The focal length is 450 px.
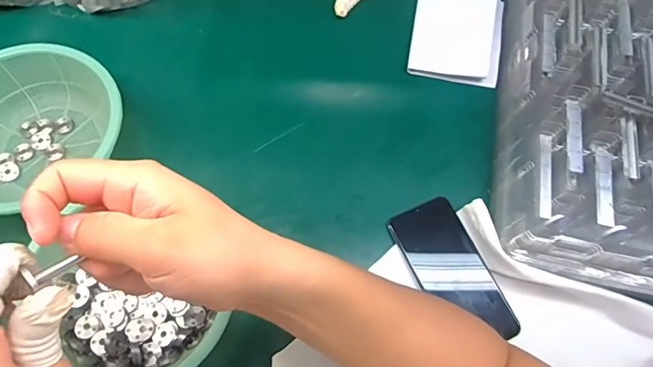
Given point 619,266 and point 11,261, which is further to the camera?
point 619,266

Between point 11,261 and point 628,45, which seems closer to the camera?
point 11,261

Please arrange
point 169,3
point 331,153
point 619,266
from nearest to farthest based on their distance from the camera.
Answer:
1. point 619,266
2. point 331,153
3. point 169,3

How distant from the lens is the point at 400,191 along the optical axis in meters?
0.509

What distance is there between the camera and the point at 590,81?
0.507m

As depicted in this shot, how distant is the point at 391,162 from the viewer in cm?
51.9

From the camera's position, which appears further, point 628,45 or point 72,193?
point 628,45

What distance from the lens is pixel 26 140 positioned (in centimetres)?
50.9

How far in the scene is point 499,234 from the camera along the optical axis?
44.7 cm

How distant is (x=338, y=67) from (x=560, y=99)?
0.253 m

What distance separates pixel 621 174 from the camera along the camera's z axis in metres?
0.461

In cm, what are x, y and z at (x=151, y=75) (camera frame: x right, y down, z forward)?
(-21.6, -13.3, 55.8)

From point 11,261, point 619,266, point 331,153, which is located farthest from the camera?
point 331,153

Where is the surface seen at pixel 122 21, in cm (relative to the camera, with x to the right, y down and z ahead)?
(-26.4, -21.0, 58.6)

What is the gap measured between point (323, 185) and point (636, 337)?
0.345m

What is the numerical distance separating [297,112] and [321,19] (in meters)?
0.139

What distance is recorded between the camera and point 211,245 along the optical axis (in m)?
0.229

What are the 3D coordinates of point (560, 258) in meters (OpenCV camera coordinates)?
(0.221, 0.071, 0.426)

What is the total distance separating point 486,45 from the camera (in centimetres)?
56.0

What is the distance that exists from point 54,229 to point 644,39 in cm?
62.1

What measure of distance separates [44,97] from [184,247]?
1.384 feet

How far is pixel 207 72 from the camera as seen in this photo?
1.832 ft

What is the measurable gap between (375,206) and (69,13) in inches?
18.43
